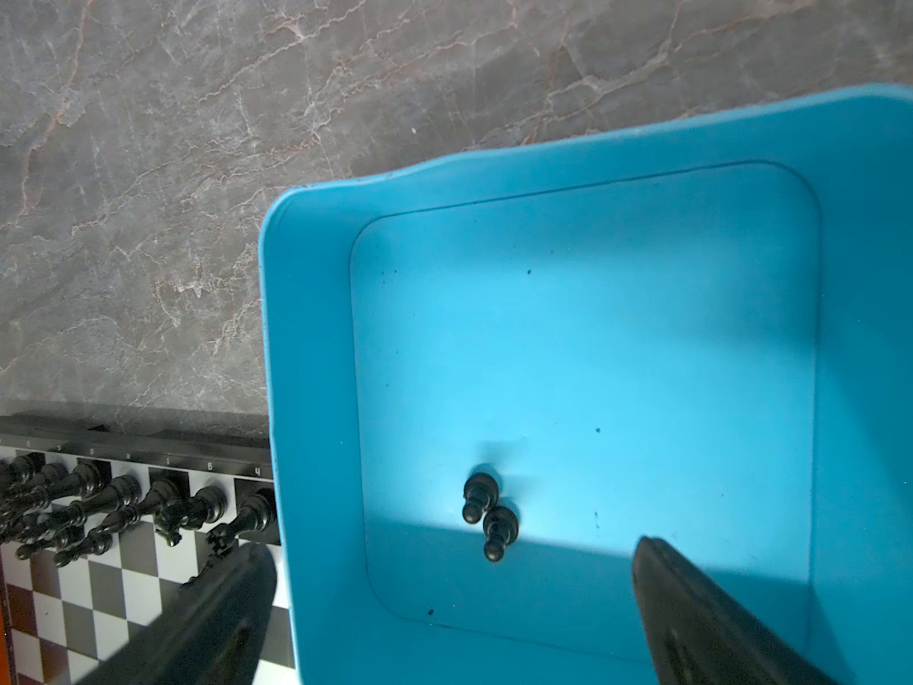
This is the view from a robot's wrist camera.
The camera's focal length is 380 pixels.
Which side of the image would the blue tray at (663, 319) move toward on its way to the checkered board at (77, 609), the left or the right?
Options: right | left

left

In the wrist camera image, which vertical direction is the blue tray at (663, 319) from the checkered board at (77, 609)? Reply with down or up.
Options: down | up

up

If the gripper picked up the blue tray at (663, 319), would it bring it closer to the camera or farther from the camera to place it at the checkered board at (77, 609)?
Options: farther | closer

farther

